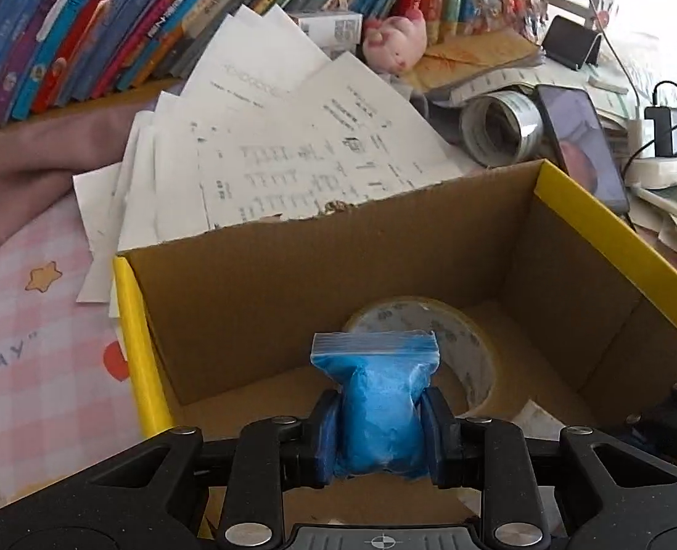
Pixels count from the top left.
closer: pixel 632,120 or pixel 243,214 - Pixel 243,214.
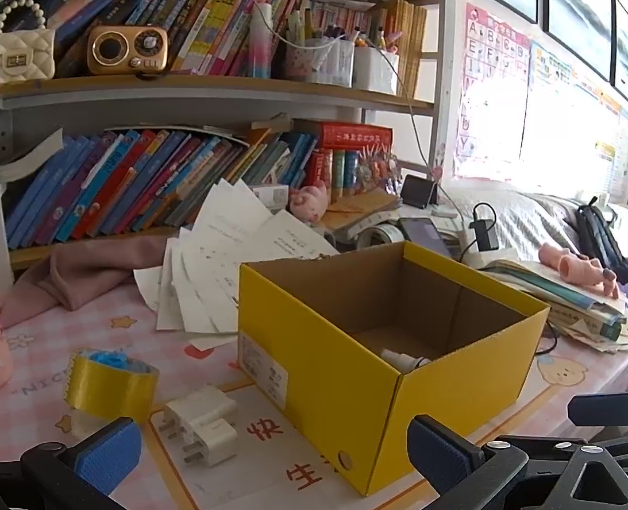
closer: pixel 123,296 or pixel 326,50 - Pixel 123,296.
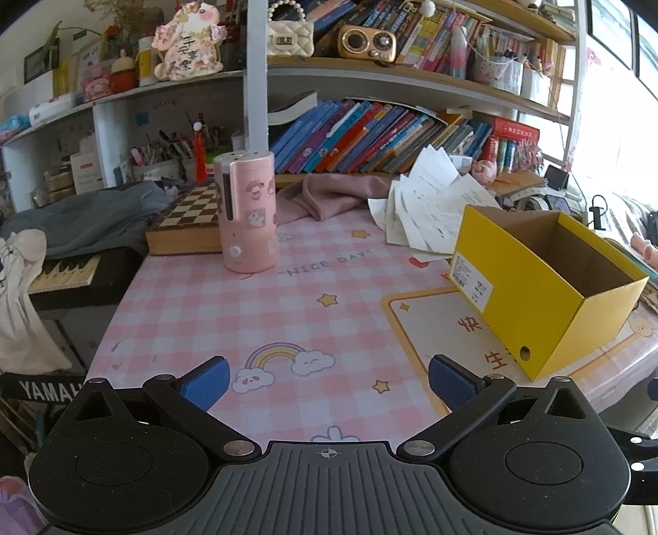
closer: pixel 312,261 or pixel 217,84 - Pixel 312,261.
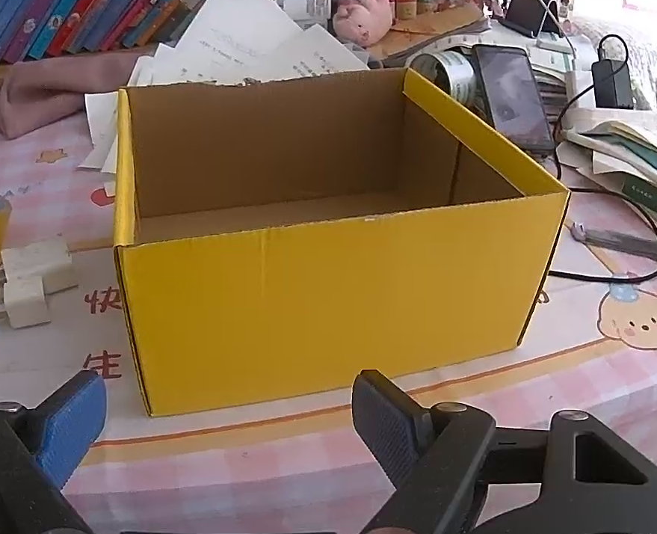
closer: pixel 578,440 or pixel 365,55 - Pixel 578,440.
